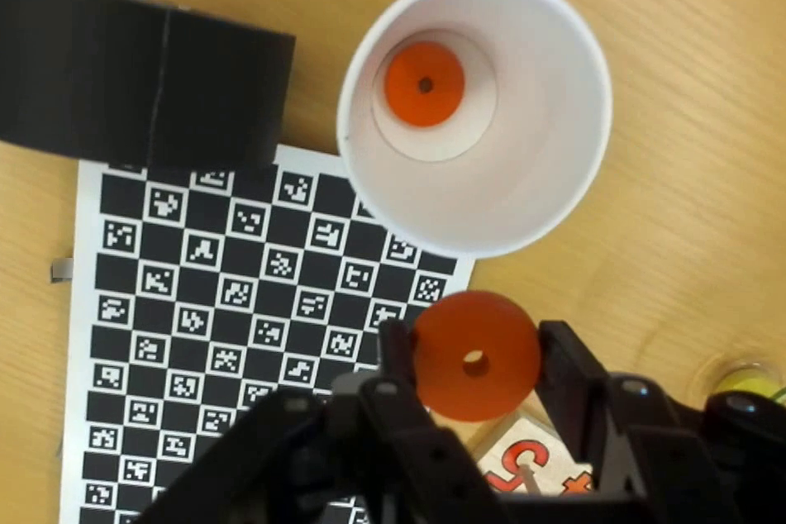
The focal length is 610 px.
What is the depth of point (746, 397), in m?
0.12
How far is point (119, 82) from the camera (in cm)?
18.1
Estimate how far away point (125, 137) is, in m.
0.19
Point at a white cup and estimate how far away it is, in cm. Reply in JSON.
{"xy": [536, 183], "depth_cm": 23.1}
